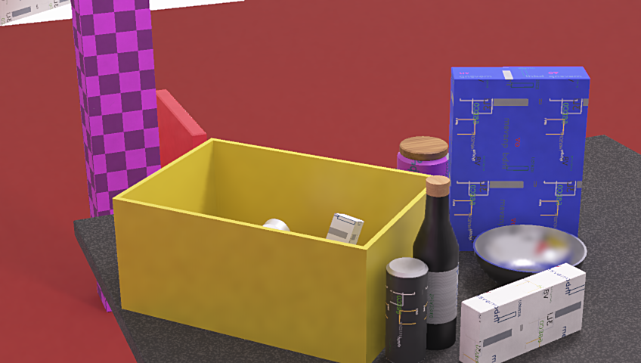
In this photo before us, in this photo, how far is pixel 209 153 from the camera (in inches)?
71.52

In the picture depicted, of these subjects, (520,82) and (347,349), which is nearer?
(347,349)

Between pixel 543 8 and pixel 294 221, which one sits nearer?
pixel 294 221

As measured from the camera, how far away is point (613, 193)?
2.045m

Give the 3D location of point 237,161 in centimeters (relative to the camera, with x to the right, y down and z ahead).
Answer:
(-12.7, -3.1, 181.5)

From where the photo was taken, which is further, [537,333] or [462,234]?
[462,234]

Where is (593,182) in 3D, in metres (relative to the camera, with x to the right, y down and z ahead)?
(0.482, 0.002, 2.090)

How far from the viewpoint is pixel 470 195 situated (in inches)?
70.99

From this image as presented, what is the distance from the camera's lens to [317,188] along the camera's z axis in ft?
5.796

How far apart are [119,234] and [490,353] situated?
1.737 feet

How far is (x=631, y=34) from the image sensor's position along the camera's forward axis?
5.644m

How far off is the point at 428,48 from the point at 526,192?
371.5 centimetres

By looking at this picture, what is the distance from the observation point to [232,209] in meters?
1.851

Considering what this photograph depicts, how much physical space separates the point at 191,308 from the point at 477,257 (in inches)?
16.42

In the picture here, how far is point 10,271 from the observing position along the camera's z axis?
11.133 ft

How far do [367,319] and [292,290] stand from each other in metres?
0.107

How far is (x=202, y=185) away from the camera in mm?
1816
